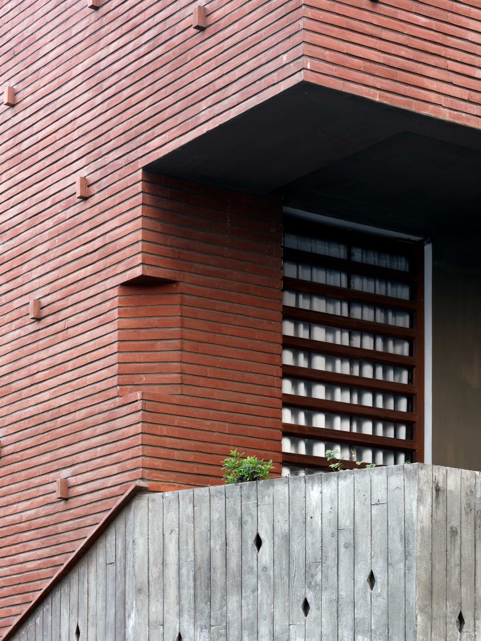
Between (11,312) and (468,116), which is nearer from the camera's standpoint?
(468,116)

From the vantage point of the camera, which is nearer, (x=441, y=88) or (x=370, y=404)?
(x=441, y=88)

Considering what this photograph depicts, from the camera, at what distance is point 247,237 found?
1256 centimetres

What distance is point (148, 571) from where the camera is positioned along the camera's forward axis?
1077 cm

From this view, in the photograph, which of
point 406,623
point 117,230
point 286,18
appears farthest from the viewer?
point 117,230

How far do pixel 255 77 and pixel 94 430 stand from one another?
3937 mm

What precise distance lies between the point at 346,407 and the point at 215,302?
2243 millimetres

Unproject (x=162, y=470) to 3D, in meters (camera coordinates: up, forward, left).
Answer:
(-1.42, 11.42, 0.74)

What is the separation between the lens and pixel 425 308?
569 inches

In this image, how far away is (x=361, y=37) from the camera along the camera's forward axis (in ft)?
34.3

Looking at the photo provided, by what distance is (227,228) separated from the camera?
12.4m

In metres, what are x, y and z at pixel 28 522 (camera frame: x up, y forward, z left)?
(-2.16, 12.93, 2.27)

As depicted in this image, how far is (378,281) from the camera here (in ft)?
46.6

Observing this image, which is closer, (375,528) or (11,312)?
(375,528)

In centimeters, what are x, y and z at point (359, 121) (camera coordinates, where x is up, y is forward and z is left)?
(177, 1077, -106)

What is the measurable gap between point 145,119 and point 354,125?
2.33 metres

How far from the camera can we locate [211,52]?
11219 mm

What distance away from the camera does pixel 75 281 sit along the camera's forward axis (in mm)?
12859

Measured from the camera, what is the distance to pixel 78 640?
11.6 m

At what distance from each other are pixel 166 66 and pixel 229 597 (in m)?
5.19

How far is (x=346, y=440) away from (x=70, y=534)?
3312mm

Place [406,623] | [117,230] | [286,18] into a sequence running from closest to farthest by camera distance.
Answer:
1. [406,623]
2. [286,18]
3. [117,230]

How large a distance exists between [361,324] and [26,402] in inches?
153
